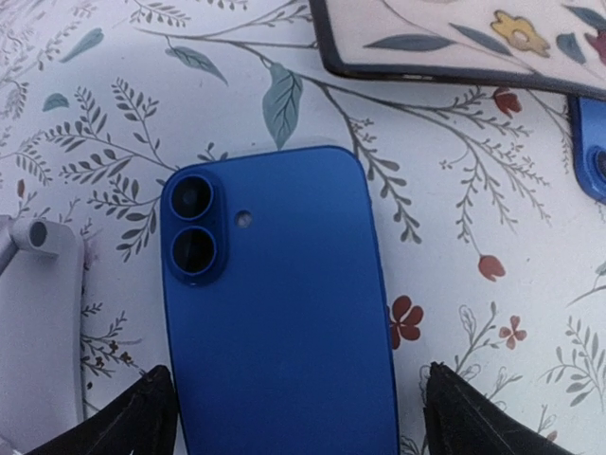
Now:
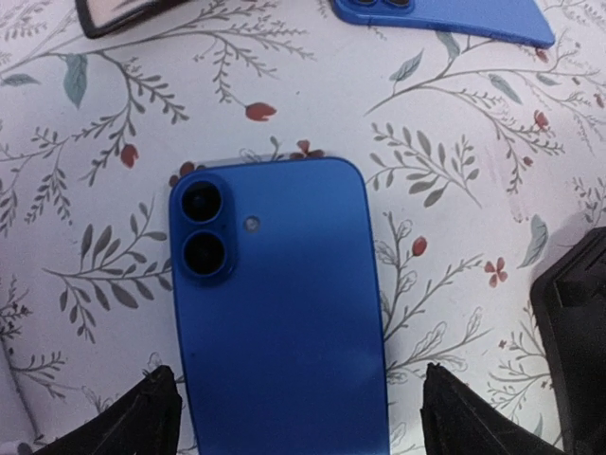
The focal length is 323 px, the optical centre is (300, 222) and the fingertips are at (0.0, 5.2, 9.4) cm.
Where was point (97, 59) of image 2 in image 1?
[316, 92]
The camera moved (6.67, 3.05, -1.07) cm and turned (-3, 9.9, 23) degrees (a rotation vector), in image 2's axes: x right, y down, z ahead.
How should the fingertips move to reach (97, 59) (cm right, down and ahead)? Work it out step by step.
Same point in image 1: (316, 92)
Lens distortion: too large to triangulate
Estimated depth ≈ 12.6 cm
Right of the camera ≈ -10.2 cm
Down from the camera ≈ -8.2 cm
From the fingertips = (right, down, depth) − fingertips = (-10.2, -8.2, 12.6) − (0.0, 5.2, 9.4) = (-10.2, -13.4, 3.2) cm
If I closed now, would that point be between the fingertips? no
